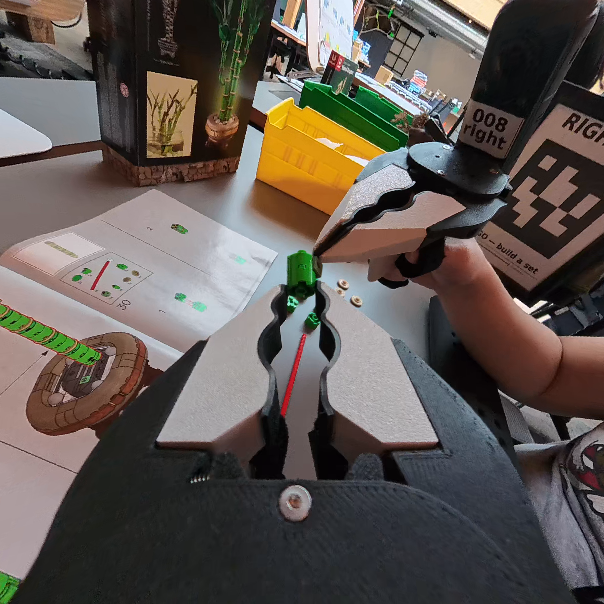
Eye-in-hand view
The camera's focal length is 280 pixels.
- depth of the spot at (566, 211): 19.6 inches
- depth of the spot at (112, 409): 6.8 inches
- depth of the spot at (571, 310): 53.3 inches
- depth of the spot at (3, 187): 10.4 inches
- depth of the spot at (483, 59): 6.8 inches
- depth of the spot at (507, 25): 6.1 inches
